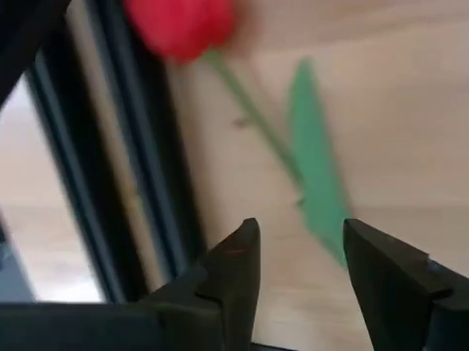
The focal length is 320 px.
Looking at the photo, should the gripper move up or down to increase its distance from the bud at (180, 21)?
down
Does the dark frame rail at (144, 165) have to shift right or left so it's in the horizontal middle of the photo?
right
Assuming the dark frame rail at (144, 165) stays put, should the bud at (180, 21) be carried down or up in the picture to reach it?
down
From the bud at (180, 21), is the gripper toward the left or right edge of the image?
right
